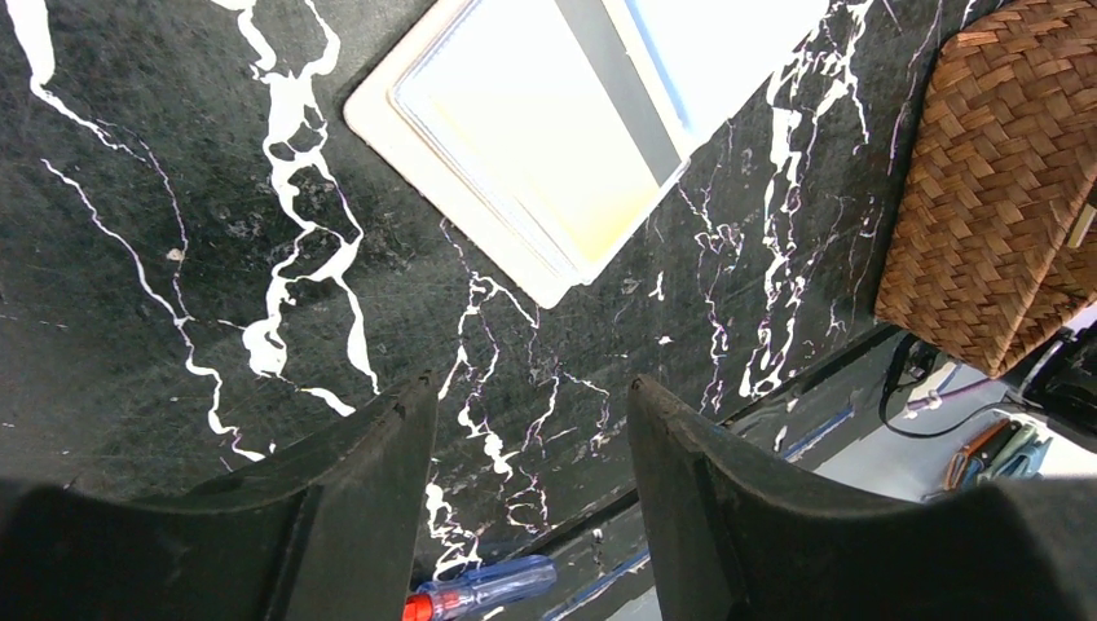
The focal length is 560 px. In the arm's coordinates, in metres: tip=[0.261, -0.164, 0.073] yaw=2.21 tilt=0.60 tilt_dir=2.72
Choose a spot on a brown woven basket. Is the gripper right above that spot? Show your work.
Brown woven basket: pixel (988, 283)
Spot straight below the gripper: (445, 286)
Offset right in the image ≈ 0.284 m
Offset up in the image ≈ -0.053 m
Image right, in the arm's axes = (cos(yaw), sin(yaw)) = (cos(2.21), sin(2.21)) = (-0.597, 0.803)
Image up, in the arm's axes = (-sin(yaw), cos(yaw)) = (-0.803, -0.597)
Move = offset right × image right + offset up × image up = 0.284 × (-0.597, 0.803) + (-0.053) × (-0.803, -0.597) = (-0.127, 0.260) m
Target = tip + move = (0.261, -0.164) + (-0.127, 0.260) = (0.134, 0.096) m
Distance to move = √((-0.127)² + 0.260²) = 0.289 m
Lined up (within 0.02 m)? 0.289 ≥ 0.02, so no
